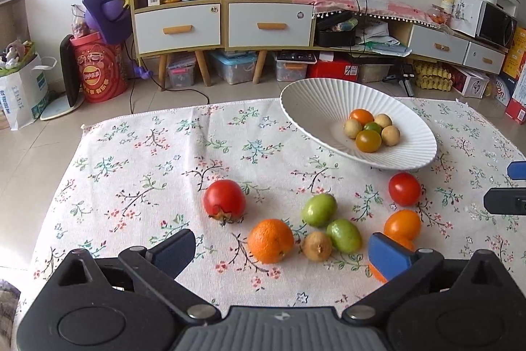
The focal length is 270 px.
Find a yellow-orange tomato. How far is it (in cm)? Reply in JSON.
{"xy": [363, 116], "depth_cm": 34.2}
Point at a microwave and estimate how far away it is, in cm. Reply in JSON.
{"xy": [480, 19], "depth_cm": 106.4}
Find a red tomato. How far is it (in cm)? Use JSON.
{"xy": [403, 185], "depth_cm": 25.7}
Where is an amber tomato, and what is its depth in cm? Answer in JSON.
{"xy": [403, 224], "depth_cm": 22.0}
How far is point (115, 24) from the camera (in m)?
0.871
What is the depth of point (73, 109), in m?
0.965
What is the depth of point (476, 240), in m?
0.237
